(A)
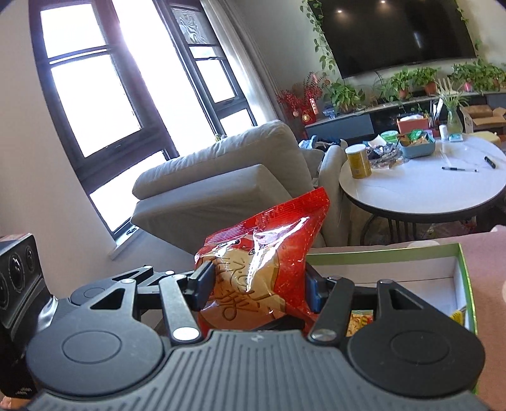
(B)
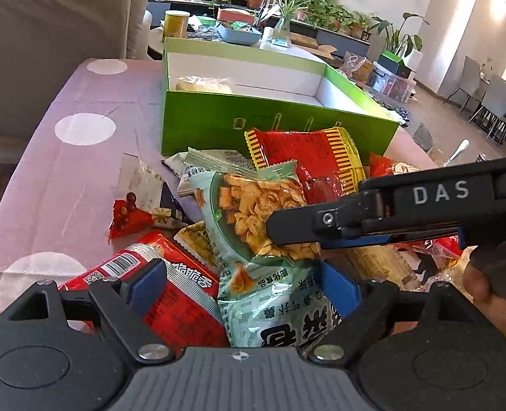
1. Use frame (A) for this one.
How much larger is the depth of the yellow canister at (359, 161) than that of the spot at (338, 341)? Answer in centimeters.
approx. 77 centimetres
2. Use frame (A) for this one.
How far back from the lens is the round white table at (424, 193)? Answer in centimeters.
approx. 59 centimetres
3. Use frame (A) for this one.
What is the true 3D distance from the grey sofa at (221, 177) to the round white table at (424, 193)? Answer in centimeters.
approx. 60 centimetres
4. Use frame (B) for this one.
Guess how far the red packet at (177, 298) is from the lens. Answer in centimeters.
approx. 15 centimetres
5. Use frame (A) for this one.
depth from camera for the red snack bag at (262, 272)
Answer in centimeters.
approx. 12 centimetres
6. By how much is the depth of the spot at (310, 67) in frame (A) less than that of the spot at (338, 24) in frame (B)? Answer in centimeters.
38 centimetres
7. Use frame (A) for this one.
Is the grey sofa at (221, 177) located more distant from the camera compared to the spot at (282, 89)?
no
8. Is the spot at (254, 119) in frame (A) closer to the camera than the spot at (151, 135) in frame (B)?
no
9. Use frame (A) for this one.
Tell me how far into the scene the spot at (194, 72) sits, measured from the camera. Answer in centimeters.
approx. 166 centimetres
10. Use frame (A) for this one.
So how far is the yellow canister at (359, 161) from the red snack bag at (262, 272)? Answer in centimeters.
approx. 83 centimetres
